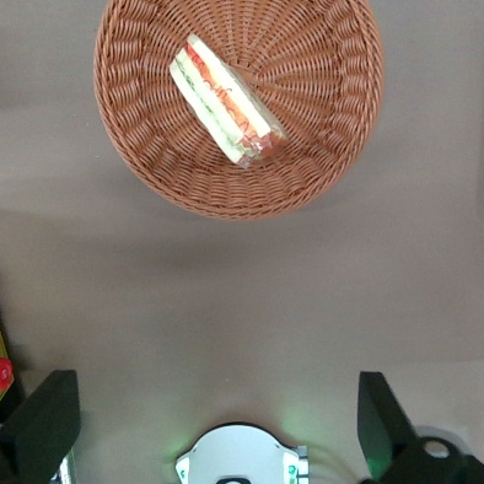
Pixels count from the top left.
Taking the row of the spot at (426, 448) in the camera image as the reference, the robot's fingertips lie above it.
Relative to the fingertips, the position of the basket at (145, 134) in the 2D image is higher.
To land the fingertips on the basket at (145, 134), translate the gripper 11 cm left, 9 cm up and 39 cm forward.
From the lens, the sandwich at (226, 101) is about 45 cm away.
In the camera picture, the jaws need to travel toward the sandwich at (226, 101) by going up.
